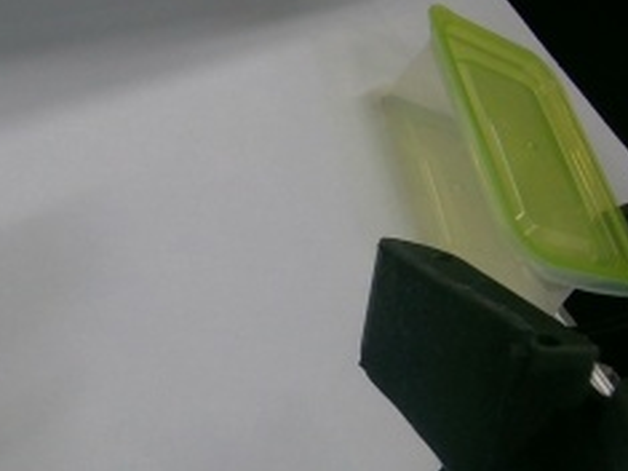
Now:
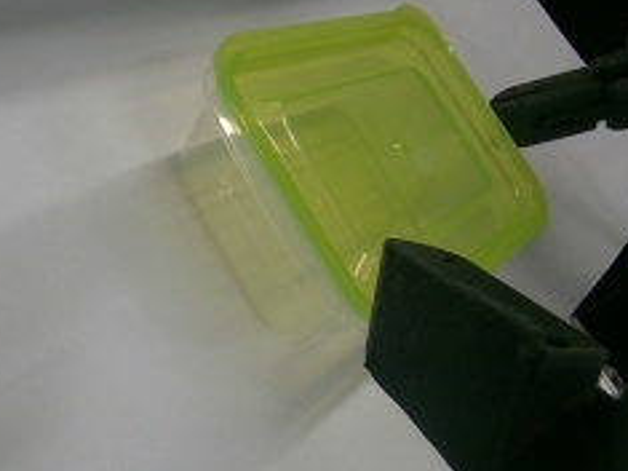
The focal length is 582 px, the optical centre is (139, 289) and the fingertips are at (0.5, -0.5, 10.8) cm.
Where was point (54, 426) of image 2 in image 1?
[61, 423]
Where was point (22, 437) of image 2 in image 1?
[30, 435]
